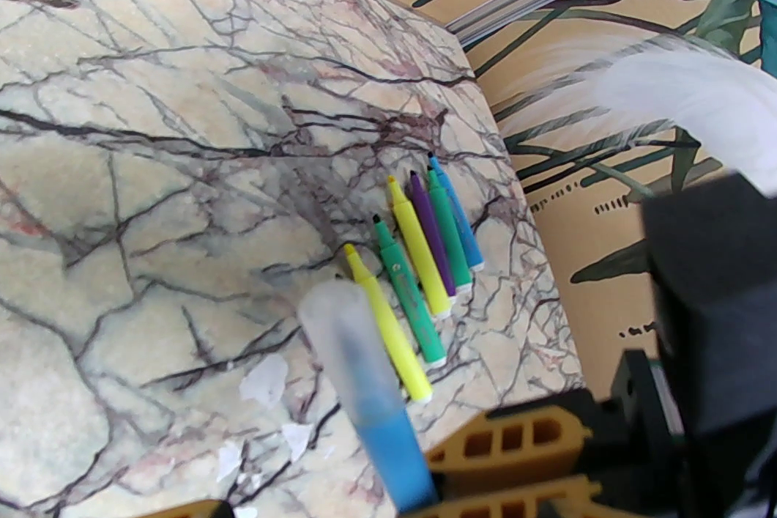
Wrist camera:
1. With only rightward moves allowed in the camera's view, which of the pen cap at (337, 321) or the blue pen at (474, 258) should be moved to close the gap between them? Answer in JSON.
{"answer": "the pen cap"}
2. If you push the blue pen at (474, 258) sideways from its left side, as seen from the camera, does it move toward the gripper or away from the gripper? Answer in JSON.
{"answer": "away from the gripper"}
